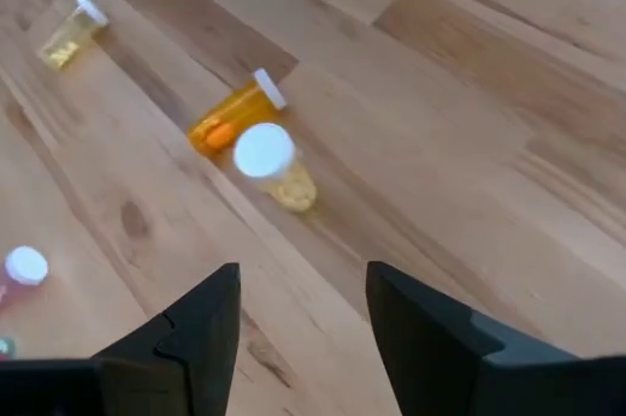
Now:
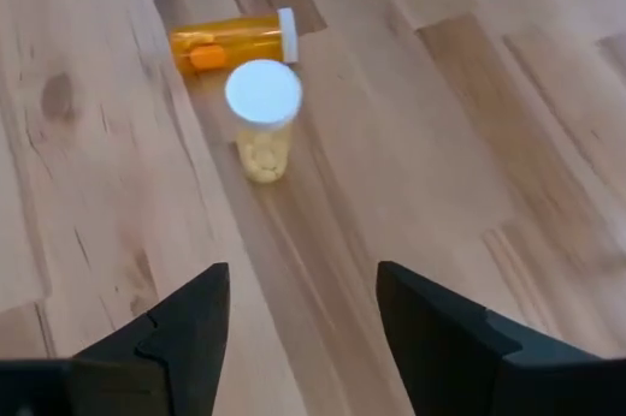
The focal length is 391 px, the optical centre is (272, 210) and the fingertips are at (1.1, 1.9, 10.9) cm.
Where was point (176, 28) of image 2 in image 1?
[189, 126]
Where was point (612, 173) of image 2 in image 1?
[614, 48]
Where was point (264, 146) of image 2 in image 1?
[290, 181]
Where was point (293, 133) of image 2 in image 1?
[305, 163]
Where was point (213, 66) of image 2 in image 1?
[228, 140]
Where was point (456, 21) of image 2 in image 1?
out of view
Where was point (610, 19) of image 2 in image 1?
out of view
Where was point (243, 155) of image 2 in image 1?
[278, 196]
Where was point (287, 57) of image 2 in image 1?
[277, 105]
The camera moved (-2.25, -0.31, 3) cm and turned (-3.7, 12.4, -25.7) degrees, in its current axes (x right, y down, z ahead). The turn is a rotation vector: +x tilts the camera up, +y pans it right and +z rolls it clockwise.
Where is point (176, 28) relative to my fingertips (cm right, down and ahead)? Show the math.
Same point in image 1: (189, 126)
Lens distortion: small
With the camera's turn undone = (189, 126) rotated by (3.7, -12.4, 25.7) degrees = (151, 44)
Parallax in x = 151 - 176 = -25 px
Pixels from centre = 151 - 272 = -121 px
Depth = (focal length × move right - pixels from centre × move ahead) / parallax = (391 × (-2.25) - (-121) × 3) / (-25) = (-879.75 - (-363)) / (-25) = -516.75 / (-25) = 20.7 cm
Right of the camera = (x - centre x) × depth / focal length = (176 - 272) × 20.7 / 391 = -5.1 cm
Down from the camera = (y - centre y) × depth / focal length = (28 - 210) × 20.7 / 391 = -9.6 cm
From the fingertips = (right, down, depth) - fingertips = (-5.1, -9.6, 20.7) - (1.1, 1.9, 10.9) = (-6.2, -11.5, 9.8) cm
Would the fingertips close on that exact spot? no
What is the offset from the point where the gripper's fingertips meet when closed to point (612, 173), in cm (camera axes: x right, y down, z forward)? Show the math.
Same point in image 1: (614, 48)
Lens distortion: small
With the camera's turn undone = (614, 48) rotated by (3.7, -12.4, 25.7) degrees = (526, 172)
Parallax in x = 526 - 612 = -86 px
Pixels from centre = 526 - 272 = 254 px
Depth = (focal length × move right - pixels from centre × move ahead) / parallax = (391 × (-2.25) - 254 × 3) / (-86) = (-879.75 - 762) / (-86) = -1641.75 / (-86) = 19.1 cm
Right of the camera ≈ 16.8 cm
Down from the camera ≈ -1.8 cm
From the fingertips = (right, down, depth) - fingertips = (16.8, -1.8, 19.1) - (1.1, 1.9, 10.9) = (15.7, -3.7, 8.2) cm
Would the fingertips close on that exact spot? no
